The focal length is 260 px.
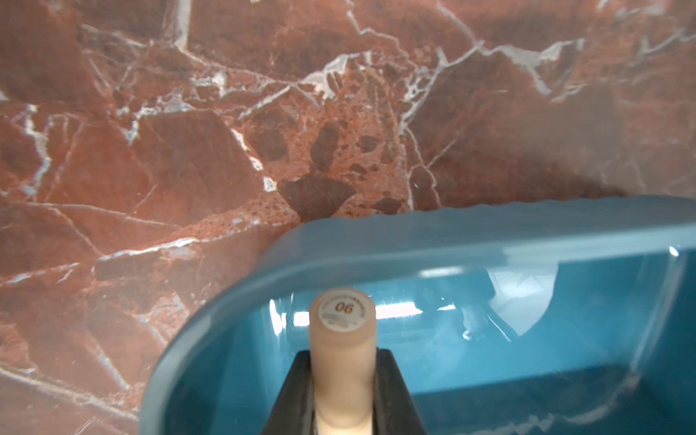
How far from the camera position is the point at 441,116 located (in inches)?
4.36

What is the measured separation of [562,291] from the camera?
0.142m

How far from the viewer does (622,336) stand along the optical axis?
0.155m

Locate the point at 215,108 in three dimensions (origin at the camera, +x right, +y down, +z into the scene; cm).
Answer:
(-5.2, -4.0, 10.1)

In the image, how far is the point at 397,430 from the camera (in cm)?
6.0

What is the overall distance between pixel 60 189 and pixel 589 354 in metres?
0.282

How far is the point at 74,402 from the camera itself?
13.2cm

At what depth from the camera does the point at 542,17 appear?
0.104 m

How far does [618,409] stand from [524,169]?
0.157 m

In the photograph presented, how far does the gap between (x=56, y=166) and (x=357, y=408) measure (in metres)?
0.140

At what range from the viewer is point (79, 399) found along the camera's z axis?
0.132m

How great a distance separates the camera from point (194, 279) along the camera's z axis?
0.394 ft

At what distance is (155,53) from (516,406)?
0.246m

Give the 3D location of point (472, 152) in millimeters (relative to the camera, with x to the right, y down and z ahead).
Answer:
(56, -27, 117)

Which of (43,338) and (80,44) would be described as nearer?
(80,44)

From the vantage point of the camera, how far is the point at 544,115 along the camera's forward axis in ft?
0.379

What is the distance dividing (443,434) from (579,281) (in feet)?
0.372

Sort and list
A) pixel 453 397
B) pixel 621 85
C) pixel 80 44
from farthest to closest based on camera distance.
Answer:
1. pixel 453 397
2. pixel 621 85
3. pixel 80 44

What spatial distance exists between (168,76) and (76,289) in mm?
100

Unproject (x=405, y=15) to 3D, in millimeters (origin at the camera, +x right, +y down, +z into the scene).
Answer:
(22, -72, 99)

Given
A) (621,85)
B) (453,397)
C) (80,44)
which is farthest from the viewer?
(453,397)

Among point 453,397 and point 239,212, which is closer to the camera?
point 239,212

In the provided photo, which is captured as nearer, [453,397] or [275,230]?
[275,230]
